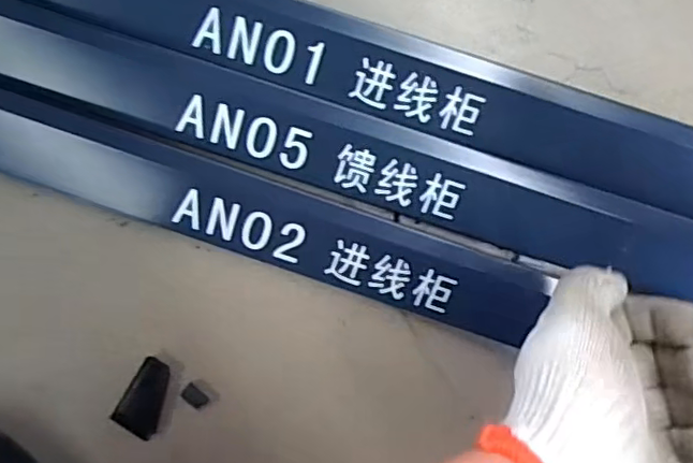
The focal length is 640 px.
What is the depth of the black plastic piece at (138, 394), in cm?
48.5
